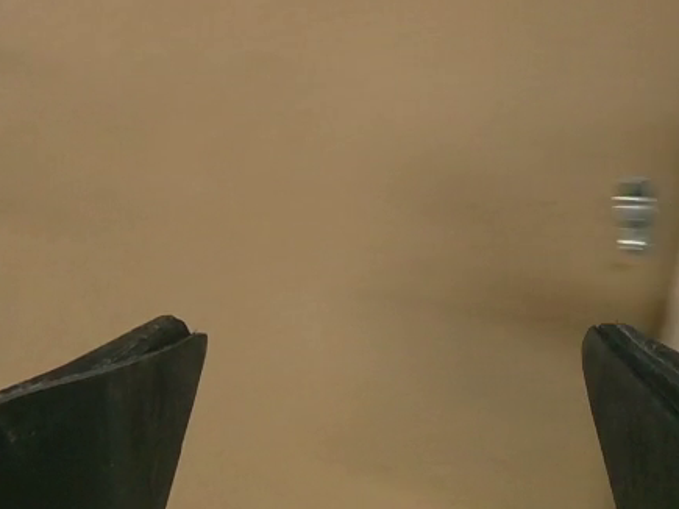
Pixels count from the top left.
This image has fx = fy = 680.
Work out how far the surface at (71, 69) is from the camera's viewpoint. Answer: Close to 27.7 cm.
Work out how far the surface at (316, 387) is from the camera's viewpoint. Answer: Close to 24.7 cm.
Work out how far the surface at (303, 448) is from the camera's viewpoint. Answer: Close to 25.1 cm.
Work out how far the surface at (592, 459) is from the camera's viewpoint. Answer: Close to 21.1 cm.
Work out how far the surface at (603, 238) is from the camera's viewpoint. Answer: Close to 20.1 cm.
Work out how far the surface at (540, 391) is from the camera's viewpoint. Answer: Close to 21.5 cm.
